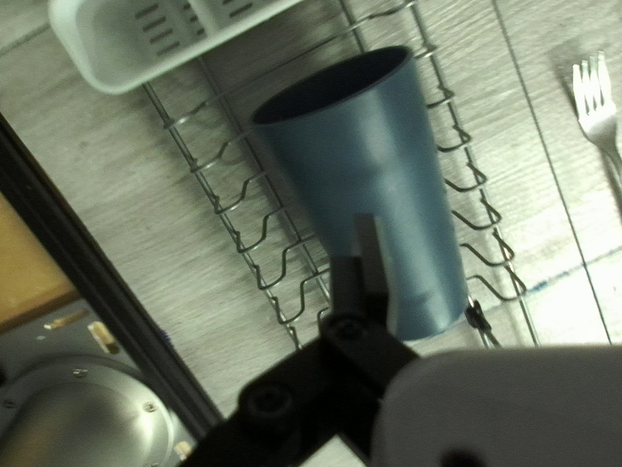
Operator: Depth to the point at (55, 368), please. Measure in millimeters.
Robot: Estimated at 374 mm.
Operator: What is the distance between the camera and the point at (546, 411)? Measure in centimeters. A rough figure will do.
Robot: About 7 cm from the camera.
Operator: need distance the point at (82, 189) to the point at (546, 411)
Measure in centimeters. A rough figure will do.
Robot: Looks like 32 cm.
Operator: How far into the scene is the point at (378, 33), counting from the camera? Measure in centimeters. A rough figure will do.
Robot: Depth: 31 cm.
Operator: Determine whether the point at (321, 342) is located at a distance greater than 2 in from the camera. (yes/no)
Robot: yes
